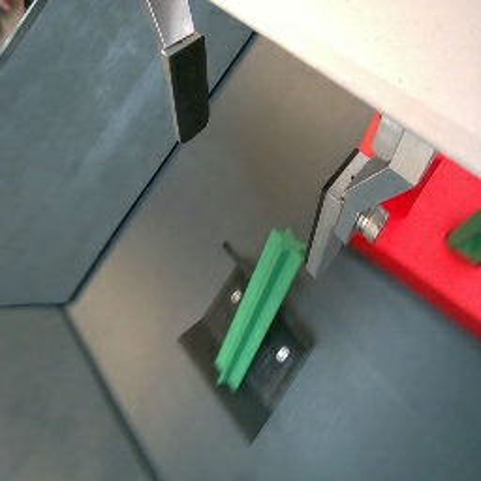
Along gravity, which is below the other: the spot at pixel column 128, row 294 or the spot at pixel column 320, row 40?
spot at pixel column 128, row 294
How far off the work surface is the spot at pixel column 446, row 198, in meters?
0.050
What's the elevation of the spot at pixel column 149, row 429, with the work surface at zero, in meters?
0.000
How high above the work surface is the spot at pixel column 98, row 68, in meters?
0.091
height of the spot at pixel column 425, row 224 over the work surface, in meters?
0.050
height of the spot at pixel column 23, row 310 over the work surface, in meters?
0.033
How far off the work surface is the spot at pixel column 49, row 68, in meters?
0.119
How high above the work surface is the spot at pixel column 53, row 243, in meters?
0.044
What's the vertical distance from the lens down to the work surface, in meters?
0.365
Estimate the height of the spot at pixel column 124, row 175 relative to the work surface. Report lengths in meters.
0.028
